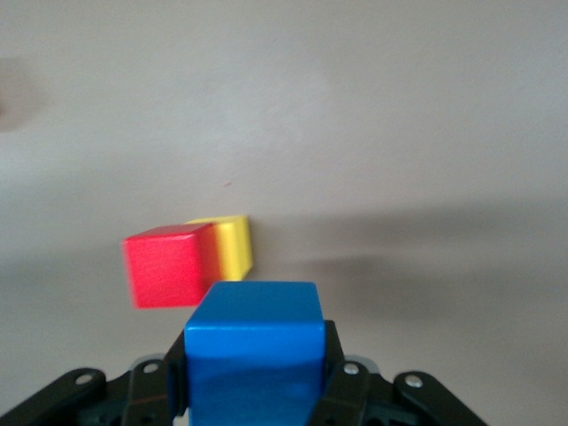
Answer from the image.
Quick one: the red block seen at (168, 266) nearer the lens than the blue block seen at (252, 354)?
No
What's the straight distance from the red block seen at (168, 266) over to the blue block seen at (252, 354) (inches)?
About 4.5 inches.
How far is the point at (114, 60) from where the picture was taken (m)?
Maybe 0.310 metres.
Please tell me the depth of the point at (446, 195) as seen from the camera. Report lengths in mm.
Depth: 290 millimetres.
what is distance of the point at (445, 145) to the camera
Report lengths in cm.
Depth: 28.5 centimetres.
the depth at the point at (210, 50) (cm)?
29.8 centimetres or so.
